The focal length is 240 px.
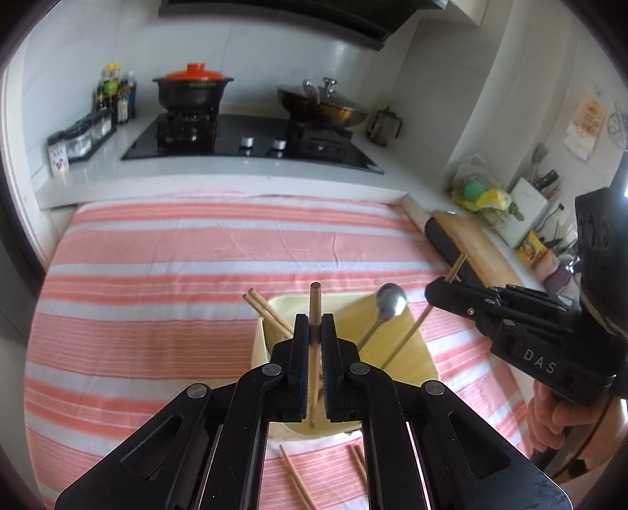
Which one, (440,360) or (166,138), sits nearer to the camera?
(440,360)

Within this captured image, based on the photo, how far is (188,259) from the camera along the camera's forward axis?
355 mm

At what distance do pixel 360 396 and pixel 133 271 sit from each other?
37.8 centimetres

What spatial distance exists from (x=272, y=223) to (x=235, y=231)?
0.081 m

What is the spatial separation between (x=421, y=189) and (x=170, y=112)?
2.688ft

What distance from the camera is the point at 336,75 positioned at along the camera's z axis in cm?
81.5

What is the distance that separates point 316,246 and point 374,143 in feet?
2.531

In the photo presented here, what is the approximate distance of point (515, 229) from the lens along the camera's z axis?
65.7 centimetres

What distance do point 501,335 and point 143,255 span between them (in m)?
0.449

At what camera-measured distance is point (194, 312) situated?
299 millimetres

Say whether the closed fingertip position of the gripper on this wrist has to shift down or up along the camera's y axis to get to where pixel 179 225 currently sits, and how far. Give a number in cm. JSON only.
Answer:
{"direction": "up", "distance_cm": 9.9}

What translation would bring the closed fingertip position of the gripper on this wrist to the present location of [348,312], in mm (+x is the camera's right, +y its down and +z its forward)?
(38, 19, 116)

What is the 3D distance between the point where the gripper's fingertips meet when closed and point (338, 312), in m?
0.118

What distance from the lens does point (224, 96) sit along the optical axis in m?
0.759

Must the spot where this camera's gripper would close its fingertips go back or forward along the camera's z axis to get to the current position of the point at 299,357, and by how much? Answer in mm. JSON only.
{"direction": "back", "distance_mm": 47}

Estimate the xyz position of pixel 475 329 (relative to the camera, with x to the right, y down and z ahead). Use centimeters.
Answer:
(35.2, 15.0, 42.1)

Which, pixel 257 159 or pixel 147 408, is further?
pixel 257 159

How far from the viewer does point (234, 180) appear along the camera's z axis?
47.6 centimetres

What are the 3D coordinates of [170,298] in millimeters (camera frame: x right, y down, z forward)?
(-201, 55, 300)

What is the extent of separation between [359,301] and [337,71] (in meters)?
1.017

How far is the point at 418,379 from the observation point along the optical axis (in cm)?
20.1

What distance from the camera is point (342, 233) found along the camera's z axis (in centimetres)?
51.3

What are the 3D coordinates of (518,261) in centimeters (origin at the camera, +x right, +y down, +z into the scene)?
(74.6, 0.4, 63.9)

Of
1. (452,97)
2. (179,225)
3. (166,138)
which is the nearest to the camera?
(179,225)

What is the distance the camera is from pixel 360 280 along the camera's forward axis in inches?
16.88

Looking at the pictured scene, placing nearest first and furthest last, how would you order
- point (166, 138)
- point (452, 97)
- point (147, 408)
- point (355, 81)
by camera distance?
1. point (147, 408)
2. point (166, 138)
3. point (452, 97)
4. point (355, 81)
